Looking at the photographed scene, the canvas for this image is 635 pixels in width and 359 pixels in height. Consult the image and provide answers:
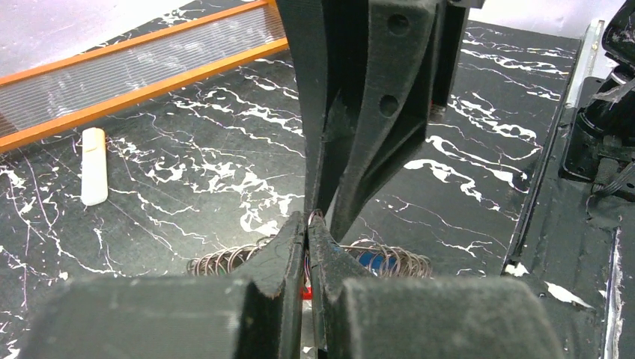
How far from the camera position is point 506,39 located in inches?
20.08

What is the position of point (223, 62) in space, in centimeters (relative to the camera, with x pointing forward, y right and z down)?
(45.9, -12.5, -17.1)

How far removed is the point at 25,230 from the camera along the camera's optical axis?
1.016 feet

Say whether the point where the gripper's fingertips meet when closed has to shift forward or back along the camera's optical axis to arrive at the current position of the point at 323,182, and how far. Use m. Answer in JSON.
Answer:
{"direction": "forward", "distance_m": 0.020}

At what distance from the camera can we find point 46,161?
37.4 centimetres

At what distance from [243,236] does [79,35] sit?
1.729ft

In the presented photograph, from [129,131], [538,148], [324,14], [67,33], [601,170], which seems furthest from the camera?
[67,33]

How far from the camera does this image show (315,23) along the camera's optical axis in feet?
0.409

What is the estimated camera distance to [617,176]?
305 millimetres

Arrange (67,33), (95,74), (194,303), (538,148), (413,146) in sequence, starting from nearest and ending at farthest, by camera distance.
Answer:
(194,303)
(413,146)
(538,148)
(95,74)
(67,33)

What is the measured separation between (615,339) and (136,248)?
376 millimetres

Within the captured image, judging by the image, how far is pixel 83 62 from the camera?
1.651 feet

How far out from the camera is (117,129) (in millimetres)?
408

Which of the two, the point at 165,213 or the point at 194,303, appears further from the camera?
the point at 165,213

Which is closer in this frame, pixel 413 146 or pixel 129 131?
pixel 413 146

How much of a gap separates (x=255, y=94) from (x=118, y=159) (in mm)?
188

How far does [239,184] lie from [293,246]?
9.60 inches

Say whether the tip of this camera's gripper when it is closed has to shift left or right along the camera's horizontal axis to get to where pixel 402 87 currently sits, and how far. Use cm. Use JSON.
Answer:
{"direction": "right", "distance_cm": 3.7}

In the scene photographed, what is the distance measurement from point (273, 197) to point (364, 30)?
8.29 inches

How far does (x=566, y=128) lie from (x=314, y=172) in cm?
35.7

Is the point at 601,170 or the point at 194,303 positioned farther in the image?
the point at 601,170

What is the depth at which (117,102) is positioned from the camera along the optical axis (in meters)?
0.407

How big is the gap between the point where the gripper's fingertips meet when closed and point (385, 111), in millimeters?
59

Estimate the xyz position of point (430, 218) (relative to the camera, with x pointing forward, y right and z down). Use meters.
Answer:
(0.295, 0.109, 0.033)

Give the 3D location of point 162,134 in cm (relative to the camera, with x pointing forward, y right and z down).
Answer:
(39.6, -18.3, -5.9)

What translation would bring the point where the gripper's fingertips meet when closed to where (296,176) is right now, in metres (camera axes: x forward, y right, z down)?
(0.188, -0.014, -0.024)

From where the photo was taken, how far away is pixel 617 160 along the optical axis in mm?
320
